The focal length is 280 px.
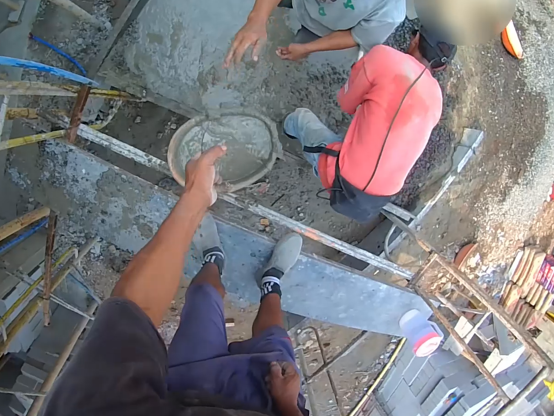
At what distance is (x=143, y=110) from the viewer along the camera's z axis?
5.696 feet

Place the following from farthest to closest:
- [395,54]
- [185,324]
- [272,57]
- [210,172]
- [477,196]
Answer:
1. [477,196]
2. [272,57]
3. [395,54]
4. [185,324]
5. [210,172]

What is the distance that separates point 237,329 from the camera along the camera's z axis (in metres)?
2.422

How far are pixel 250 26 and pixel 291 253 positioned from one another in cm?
80.3

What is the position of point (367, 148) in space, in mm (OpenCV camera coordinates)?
(307, -192, 891)

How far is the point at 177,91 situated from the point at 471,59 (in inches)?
100.20

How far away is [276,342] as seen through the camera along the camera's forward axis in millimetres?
758

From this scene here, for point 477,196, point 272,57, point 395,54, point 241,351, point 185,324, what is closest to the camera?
point 185,324

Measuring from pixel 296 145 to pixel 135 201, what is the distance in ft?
3.480

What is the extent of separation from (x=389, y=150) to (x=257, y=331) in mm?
725

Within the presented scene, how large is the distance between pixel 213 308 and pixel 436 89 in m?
1.025

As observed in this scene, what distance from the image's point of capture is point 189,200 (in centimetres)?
47.0

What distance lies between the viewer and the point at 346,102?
102.6 cm

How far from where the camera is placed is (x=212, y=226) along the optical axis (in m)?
1.005

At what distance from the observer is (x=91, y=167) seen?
2.933 ft

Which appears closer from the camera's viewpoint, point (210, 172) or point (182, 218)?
point (182, 218)

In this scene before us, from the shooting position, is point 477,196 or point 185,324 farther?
point 477,196

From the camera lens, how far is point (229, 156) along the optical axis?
0.790 m

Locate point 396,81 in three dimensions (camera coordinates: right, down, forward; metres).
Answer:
(0.405, -0.396, 0.795)

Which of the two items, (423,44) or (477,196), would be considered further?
(477,196)

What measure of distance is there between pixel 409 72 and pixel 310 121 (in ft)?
1.728

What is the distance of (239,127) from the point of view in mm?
766

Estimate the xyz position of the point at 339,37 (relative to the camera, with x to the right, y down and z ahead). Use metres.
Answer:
(0.252, -0.625, 0.895)
